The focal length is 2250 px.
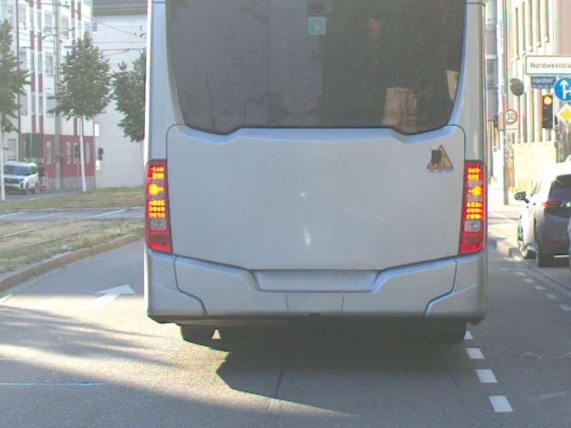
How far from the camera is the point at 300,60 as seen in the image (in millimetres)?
16107

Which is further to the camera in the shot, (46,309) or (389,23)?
(46,309)

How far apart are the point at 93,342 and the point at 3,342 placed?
30.5 inches

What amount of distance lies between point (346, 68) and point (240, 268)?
63.5 inches

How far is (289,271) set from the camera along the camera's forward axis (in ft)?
52.9

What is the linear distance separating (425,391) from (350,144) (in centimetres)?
184

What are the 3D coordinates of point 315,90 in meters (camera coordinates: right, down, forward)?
(0.22, -0.88, 16.13)

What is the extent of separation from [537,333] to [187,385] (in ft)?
18.9

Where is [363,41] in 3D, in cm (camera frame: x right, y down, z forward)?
(56, -123, 1610)

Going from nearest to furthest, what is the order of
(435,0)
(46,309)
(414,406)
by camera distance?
(414,406) < (435,0) < (46,309)

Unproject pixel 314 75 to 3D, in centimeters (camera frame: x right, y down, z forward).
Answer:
(20, -99, 1609)

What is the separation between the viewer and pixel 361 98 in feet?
52.8

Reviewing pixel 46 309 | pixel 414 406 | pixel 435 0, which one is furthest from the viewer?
pixel 46 309

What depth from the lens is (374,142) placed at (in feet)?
52.7

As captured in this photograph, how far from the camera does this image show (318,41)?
52.9ft

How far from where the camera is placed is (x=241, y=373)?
17.0m

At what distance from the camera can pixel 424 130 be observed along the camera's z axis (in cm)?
1612

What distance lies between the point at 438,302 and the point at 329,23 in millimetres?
2131

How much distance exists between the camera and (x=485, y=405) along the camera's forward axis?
14.8 m

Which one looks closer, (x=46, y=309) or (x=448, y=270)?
(x=448, y=270)

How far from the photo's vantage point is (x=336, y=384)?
52.7ft

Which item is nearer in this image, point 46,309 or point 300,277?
point 300,277

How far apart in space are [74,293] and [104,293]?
0.35 m
